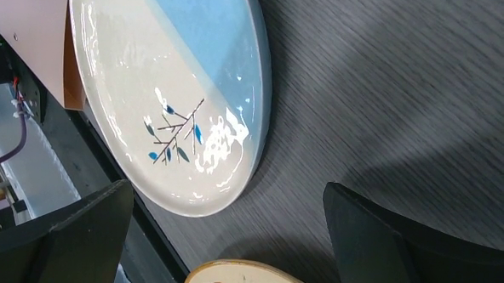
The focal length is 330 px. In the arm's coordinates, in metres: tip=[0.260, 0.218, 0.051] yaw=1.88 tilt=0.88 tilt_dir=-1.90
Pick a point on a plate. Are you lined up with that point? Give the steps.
Plate: pixel (169, 37)
Where the gripper would land if lowered vertically: (281, 161)
Gap right in the image ≈ -0.079 m
Gap up in the image ≈ 0.059 m
Image right, in the arm's axes = (cos(yaw), sin(yaw)) = (cos(1.88), sin(1.88)) = (-0.304, 0.953)
Image up, in the arm's axes = (-sin(yaw), cos(yaw)) = (-0.953, -0.304)
Move = gap right × image right + gap up × image up = -0.079 × (-0.304, 0.953) + 0.059 × (-0.953, -0.304) = (-0.032, -0.093) m
Goal = tip + move = (0.260, 0.218) + (-0.032, -0.093) = (0.228, 0.125) m
Distance to move = √((-0.032)² + (-0.093)²) = 0.098 m
Lined up (within 0.02 m)? 0.098 ≥ 0.02, so no
